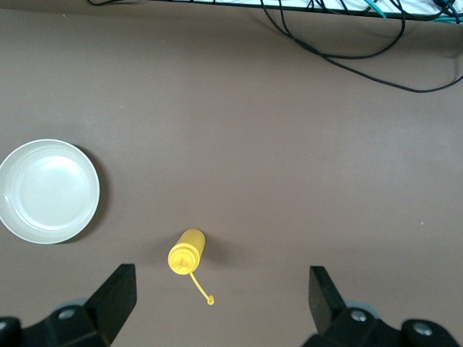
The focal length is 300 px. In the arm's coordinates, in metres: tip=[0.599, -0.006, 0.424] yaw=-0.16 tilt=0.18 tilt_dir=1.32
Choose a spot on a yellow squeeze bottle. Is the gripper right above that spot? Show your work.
Yellow squeeze bottle: at (185, 254)
Going straight down, the gripper lands at: (234, 208)
Offset right in the picture: about -0.071 m
Offset up in the picture: about -0.055 m
Picture right, in the arm's axes = (cos(yaw), sin(yaw)) = (cos(-0.16), sin(-0.16)) = (0.987, -0.159)
Picture up, in the arm's axes = (-sin(yaw), cos(yaw)) = (0.159, 0.987)
Move = offset right * picture right + offset up * picture up = -0.071 * (0.987, -0.159) + (-0.055) * (0.159, 0.987) = (-0.079, -0.043) m
New position = tip + move = (0.599, -0.006) + (-0.079, -0.043) = (0.520, -0.049) m
Length of the move = sqrt((-0.079)^2 + (-0.043)^2) = 0.090 m
Lined up (within 0.02 m)? 0.090 >= 0.02, so no
